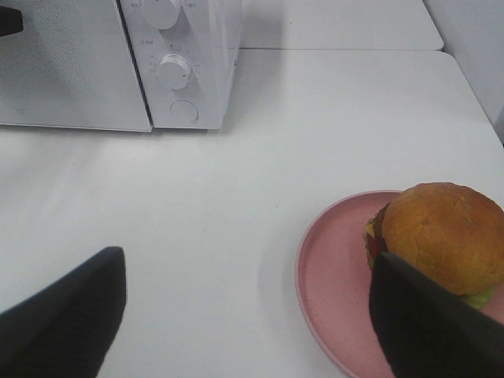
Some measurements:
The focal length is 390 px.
distance from fingertips to the burger at (437, 237)? No need to be exact. Roughly 9 in
